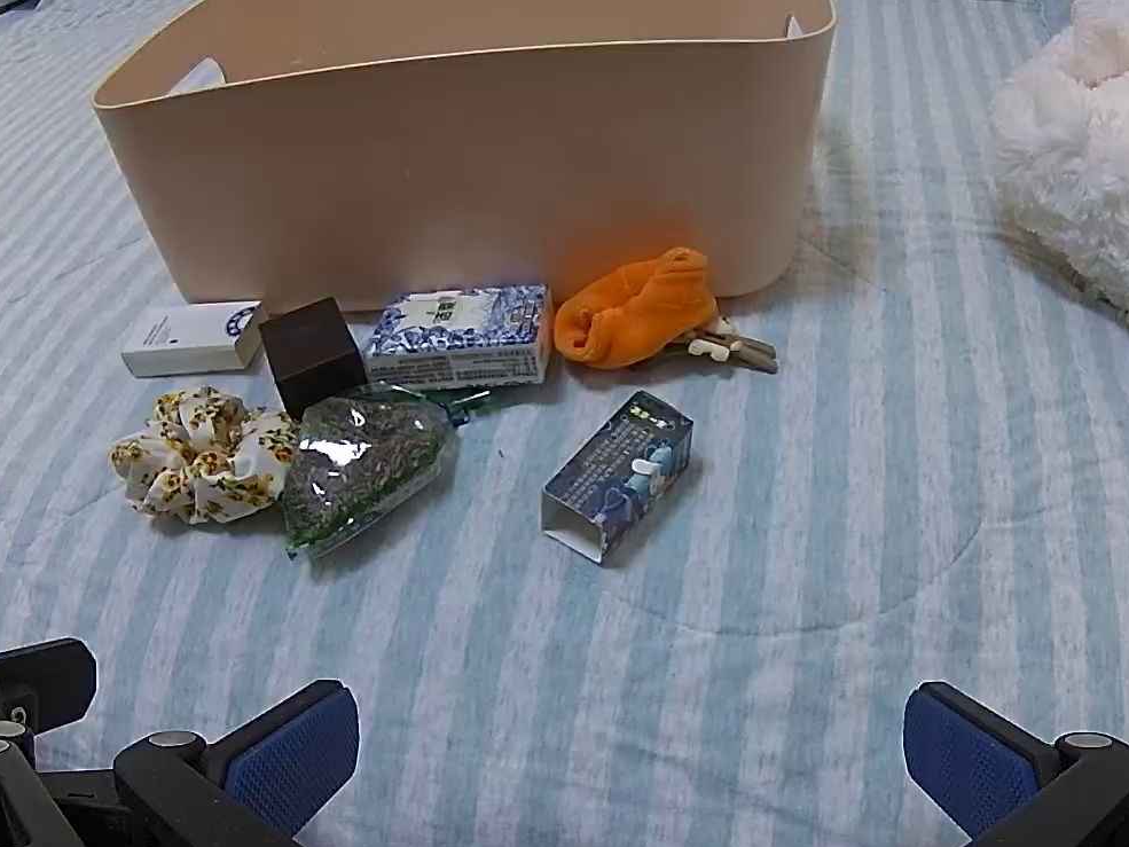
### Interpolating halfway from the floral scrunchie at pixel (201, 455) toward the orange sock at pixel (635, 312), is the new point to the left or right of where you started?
right

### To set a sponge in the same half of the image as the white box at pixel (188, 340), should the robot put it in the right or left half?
left

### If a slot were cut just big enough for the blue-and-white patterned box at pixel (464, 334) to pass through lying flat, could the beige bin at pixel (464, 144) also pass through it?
no

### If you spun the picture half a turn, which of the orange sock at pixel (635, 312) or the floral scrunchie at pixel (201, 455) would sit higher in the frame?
the floral scrunchie

